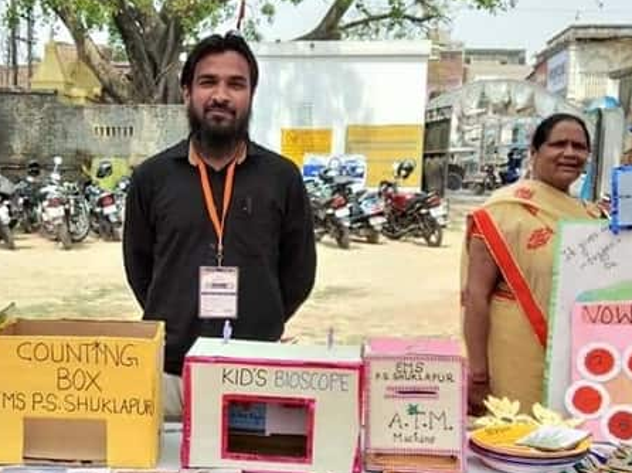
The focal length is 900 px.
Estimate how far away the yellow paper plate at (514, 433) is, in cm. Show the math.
Opposite edges: (468, 435), (590, 448)
True span ≈ 23.9 cm
Span in pixels = √((590 - 468)² + (448 - 435)²) = 123 px
Distance from the camera = focal length × true span / span in pixels = 900 × 23.9 / 123 = 174.9 cm
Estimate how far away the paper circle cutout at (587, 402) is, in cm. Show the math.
Opposite edges: (565, 399), (609, 399)
True span ≈ 9.5 cm
Span in pixels = 609 - 565 = 44 px
Distance from the camera = focal length × true span / span in pixels = 900 × 9.5 / 44 = 194.3 cm
